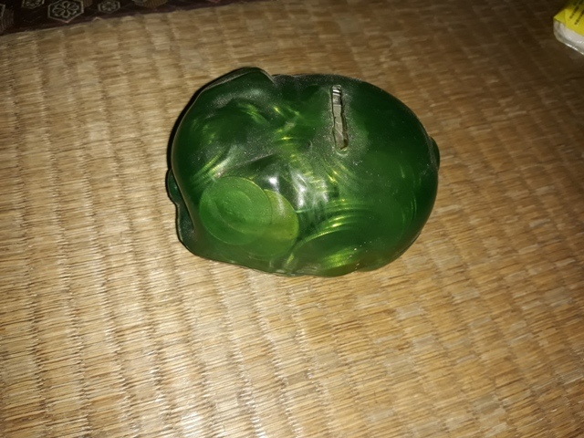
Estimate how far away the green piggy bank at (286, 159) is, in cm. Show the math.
Edge pixels: (166, 171), (438, 171)
Real size ≈ 11.8 cm
Size in pixels = 438 − 166 = 272 px
Focal length ≈ 460 px
Depth = focal length × real size ÷ size in pixels = 460 × 11.8 ÷ 272 = 20.0 cm
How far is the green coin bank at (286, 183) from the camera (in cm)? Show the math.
Edge pixels: (166, 171), (438, 171)
Real size ≈ 11.8 cm
Size in pixels = 438 − 166 = 272 px
Depth = focal length × real size ÷ size in pixels = 460 × 11.8 ÷ 272 = 20.0 cm
